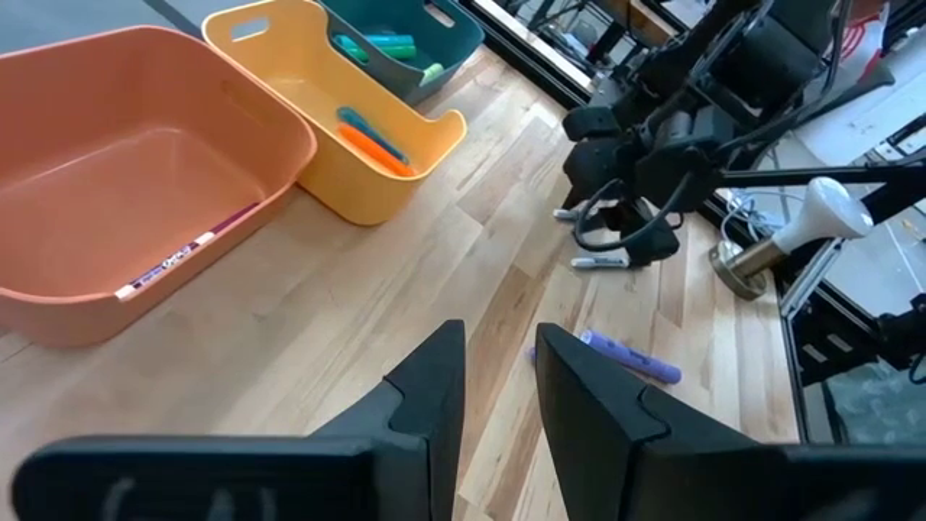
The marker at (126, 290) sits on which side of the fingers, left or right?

Looks like left.

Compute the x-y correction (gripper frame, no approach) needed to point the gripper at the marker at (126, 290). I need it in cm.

The gripper should go 18.5 cm left and 3.8 cm down.

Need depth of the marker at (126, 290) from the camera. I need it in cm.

It's about 23.8 cm away.

